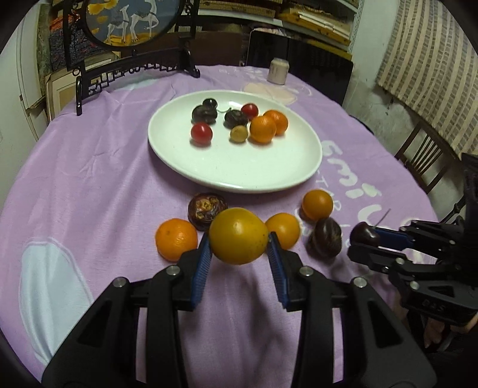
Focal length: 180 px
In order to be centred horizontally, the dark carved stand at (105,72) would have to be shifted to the right.
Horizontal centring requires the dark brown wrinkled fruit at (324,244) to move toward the left.
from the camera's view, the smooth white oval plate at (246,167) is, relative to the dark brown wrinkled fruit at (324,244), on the left.
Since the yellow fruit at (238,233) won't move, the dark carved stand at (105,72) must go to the right in the image to meet it.
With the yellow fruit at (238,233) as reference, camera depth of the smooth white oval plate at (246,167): farther.
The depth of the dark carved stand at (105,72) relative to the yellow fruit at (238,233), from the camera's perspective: farther.
